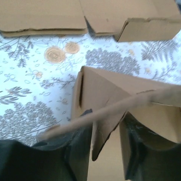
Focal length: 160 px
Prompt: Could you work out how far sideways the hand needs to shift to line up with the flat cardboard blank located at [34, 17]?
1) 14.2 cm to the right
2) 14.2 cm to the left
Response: 2

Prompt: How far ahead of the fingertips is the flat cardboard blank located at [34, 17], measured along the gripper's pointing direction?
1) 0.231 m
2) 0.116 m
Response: 1

